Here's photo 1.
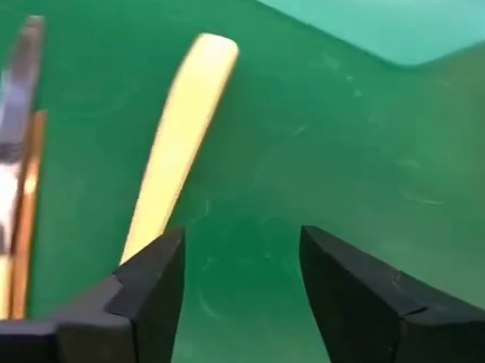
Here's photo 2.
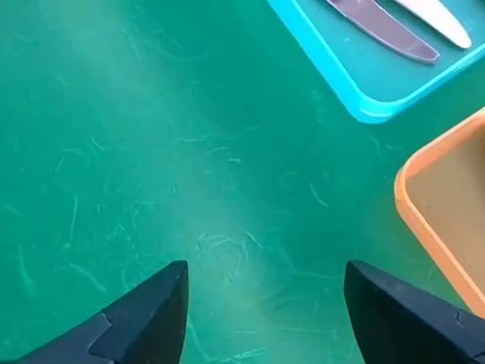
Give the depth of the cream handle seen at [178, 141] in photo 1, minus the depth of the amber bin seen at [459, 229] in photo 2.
-4.1 in.

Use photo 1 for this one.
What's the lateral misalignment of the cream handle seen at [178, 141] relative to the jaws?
Left 1.1 in.

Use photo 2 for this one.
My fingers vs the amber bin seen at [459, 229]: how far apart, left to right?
Right 5.1 in.

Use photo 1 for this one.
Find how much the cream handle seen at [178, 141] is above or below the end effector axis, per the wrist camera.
Up 0.8 in.

